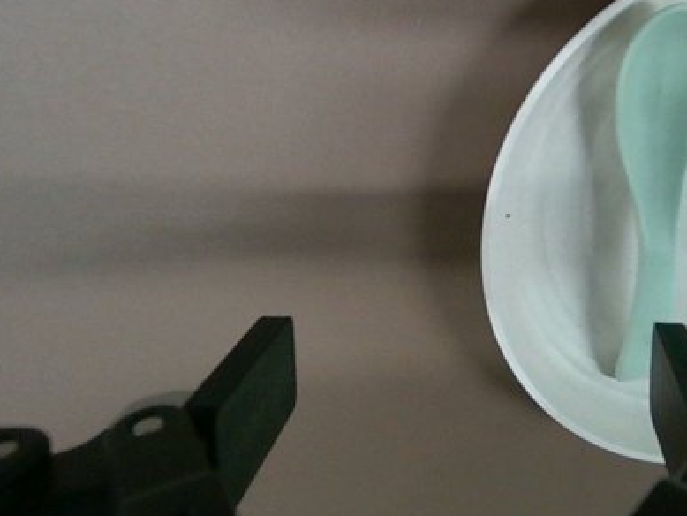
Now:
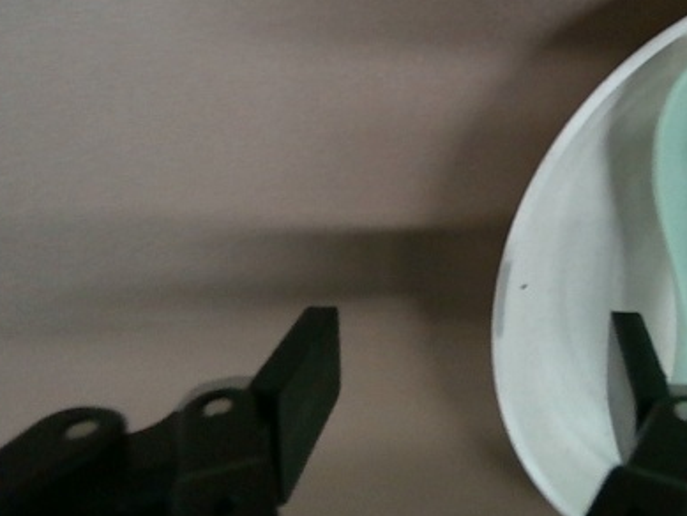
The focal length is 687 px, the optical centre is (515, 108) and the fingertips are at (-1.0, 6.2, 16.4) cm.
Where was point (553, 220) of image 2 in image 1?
[530, 164]
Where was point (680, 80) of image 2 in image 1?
[635, 40]
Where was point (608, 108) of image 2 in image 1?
[576, 65]
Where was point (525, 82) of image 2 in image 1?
[505, 43]
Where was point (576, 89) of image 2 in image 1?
[546, 49]
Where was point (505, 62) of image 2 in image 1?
[490, 26]
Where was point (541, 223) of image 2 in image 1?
[519, 167]
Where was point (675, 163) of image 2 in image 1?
[634, 112]
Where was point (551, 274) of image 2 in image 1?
[531, 209]
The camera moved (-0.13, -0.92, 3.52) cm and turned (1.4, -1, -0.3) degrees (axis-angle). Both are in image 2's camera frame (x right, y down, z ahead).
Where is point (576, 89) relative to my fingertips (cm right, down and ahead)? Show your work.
Match in image 1: (546, 49)
Lens distortion: small
Without the rotation = (546, 49) rotated by (-1.4, 1, 0.3) degrees = (558, 66)
Disparity in y = 66 - 89 = -23 px
Pixels from centre = 66 - 108 = -42 px
Depth = (focal length * move down - pixels from centre * move ahead) / disparity = (687 * (-0.92) - (-42) * 3.52) / (-23) = (-632.04 - (-147.84)) / (-23) = -484.2 / (-23) = 21.1 cm
Right of the camera = (x - centre x) * depth / focal length = (576 - 515) * 21.1 / 687 = 1.9 cm
Down from the camera = (y - centre y) * depth / focal length = (89 - 108) * 21.1 / 687 = -0.6 cm
From the fingertips = (right, down, depth) - fingertips = (1.9, -0.6, 21.1) - (-1.0, 6.2, 16.4) = (2.9, -6.8, 4.7) cm
Would the fingertips close on that exact spot? no
